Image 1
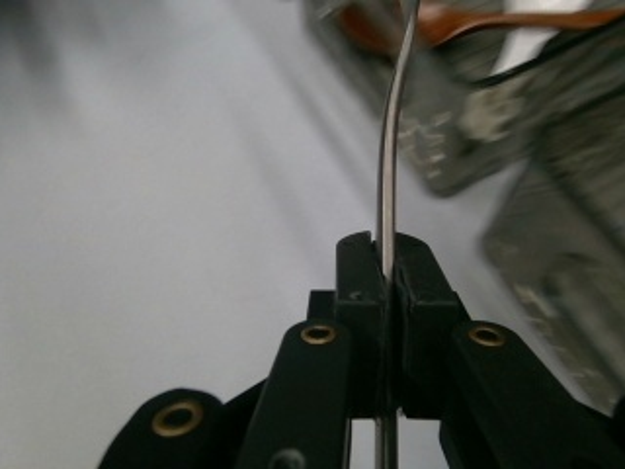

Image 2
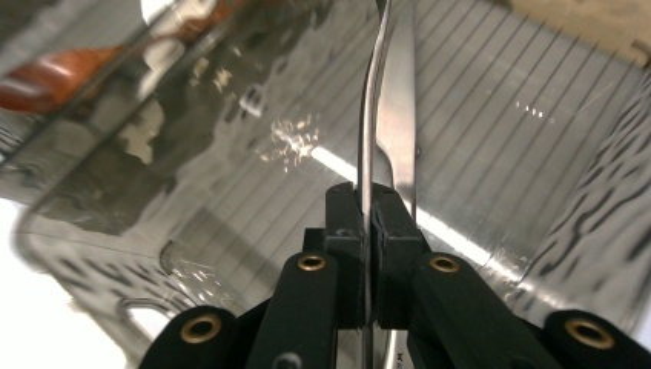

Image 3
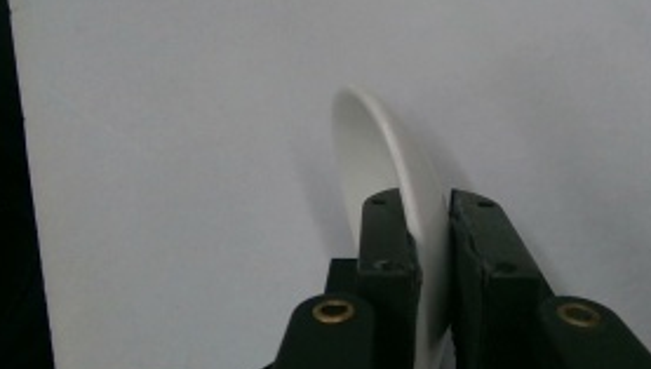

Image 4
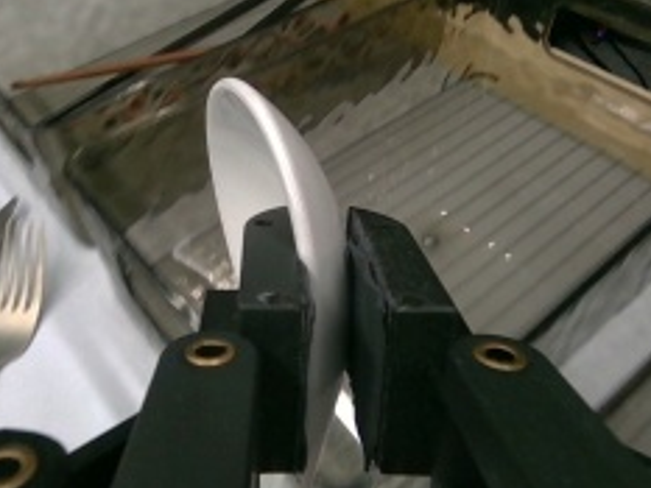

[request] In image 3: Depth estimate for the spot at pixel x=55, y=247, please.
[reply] 15 centimetres
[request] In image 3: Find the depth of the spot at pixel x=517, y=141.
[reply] 13 centimetres
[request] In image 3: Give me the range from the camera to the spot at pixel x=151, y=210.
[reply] 15 centimetres
